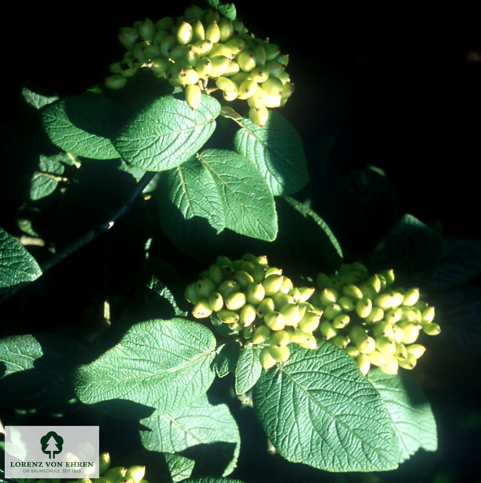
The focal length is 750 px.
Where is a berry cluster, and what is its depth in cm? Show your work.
Location: (206, 60)
Opposite edges: (118, 37), (292, 85)
Size in pixels = √((292 − 118)² + (85 − 37)²) = 180 px
Actual size ≈ 8.0 cm
Distance = focal length × actual size ÷ size in pixels = 750 × 8.0 ÷ 180 = 33.3 cm
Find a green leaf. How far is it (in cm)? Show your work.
Location: (325, 413)
Opposite edges: (262, 371), (397, 466)
Size in pixels = √((397 − 262)² + (466 − 371)²) = 165 px
Actual size ≈ 7.9 cm
Distance = focal length × actual size ÷ size in pixels = 750 × 7.9 ÷ 165 = 35.9 cm
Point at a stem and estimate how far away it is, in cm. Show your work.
Location: (100, 226)
Opposite edges: (43, 272), (156, 174)
Size in pixels = √((156 − 43)² + (272 − 174)²) = 150 px
Actual size ≈ 7.4 cm
Distance = focal length × actual size ÷ size in pixels = 750 × 7.4 ÷ 150 = 37.0 cm
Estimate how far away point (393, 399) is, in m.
0.43
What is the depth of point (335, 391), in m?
0.36
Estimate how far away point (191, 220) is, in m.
0.37
